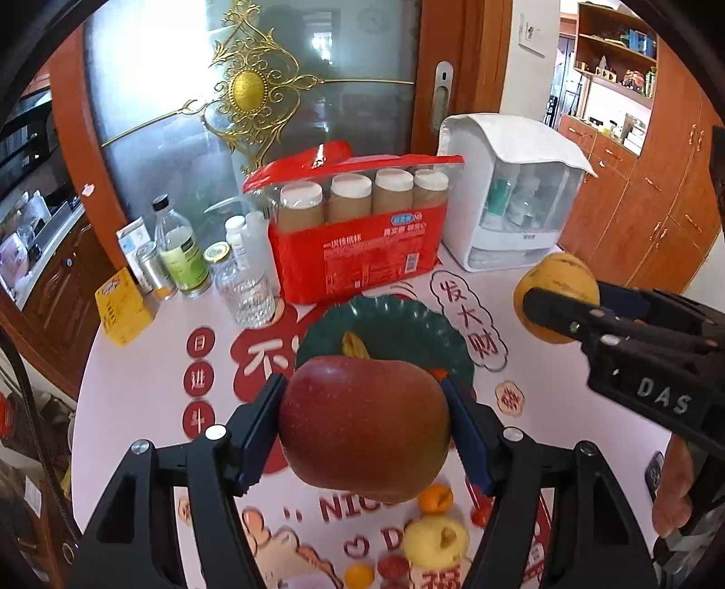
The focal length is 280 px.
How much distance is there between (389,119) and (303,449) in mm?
538

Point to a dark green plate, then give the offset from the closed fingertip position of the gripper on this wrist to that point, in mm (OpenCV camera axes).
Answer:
(398, 326), offset (57, -6, 283)

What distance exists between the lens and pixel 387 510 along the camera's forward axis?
0.258 m

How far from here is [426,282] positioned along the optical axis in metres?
0.494

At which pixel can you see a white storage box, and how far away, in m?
(517, 195), 0.401 m

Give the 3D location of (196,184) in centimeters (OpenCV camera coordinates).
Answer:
(-30.9, -23.1, 42.2)

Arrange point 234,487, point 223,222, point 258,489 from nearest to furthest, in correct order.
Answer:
point 234,487, point 258,489, point 223,222

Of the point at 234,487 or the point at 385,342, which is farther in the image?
the point at 385,342

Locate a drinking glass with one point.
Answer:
(246,290)

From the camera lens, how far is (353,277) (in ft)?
1.422

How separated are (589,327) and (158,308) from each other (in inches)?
23.87

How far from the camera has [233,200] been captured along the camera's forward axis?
0.462 metres

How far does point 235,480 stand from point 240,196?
1.683 feet

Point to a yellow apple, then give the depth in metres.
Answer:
(435, 541), 0.192 metres

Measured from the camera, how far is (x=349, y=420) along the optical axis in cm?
7.9

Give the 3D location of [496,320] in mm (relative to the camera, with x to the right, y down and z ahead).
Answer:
(235, 22, 443)

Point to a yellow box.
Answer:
(120, 308)

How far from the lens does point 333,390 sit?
83mm

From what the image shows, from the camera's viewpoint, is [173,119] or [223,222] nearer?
[173,119]

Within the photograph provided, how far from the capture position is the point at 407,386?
0.288ft

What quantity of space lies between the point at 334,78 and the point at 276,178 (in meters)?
0.245

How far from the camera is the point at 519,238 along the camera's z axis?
437mm

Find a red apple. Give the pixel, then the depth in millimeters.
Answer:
(364, 425), 79 millimeters
